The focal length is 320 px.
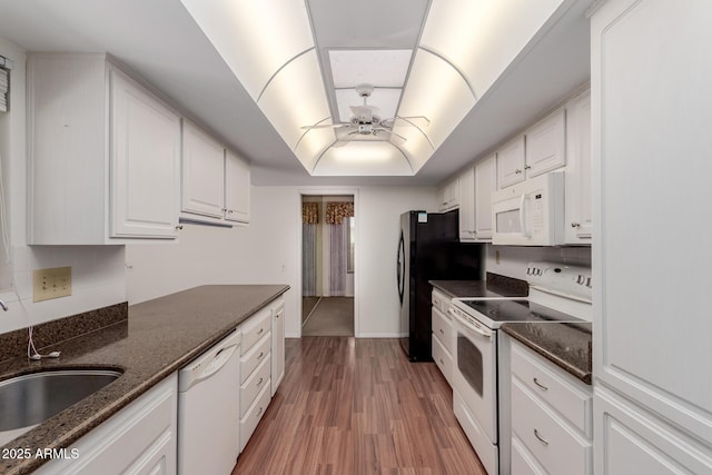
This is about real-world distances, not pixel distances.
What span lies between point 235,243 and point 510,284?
338 centimetres

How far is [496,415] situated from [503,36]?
77.0 inches

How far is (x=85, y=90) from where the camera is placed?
1.34m

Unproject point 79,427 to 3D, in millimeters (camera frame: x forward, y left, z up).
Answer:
(768, 665, -457)

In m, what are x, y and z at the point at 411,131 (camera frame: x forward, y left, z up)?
(3.34, -0.58, 1.11)

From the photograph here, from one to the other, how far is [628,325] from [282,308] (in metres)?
2.48

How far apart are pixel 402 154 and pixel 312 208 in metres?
4.18

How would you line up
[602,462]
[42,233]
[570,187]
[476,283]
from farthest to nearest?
1. [476,283]
2. [570,187]
3. [42,233]
4. [602,462]

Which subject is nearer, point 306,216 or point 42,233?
point 42,233

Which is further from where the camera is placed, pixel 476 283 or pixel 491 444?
pixel 476 283

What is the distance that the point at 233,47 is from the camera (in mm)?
1479

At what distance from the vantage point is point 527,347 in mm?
1499

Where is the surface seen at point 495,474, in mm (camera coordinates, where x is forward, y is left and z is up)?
(1744, -762, -1294)

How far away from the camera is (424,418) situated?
7.87 feet

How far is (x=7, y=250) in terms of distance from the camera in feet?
4.08

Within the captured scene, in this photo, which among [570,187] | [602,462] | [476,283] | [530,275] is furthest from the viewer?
[476,283]

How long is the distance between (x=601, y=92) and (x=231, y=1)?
4.91 ft

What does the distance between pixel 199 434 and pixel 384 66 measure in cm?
232

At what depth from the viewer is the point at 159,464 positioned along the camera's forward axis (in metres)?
1.13

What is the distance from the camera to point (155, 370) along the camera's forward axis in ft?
3.60

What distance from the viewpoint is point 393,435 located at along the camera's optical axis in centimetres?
220

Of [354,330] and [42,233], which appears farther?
[354,330]

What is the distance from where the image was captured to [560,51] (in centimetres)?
133
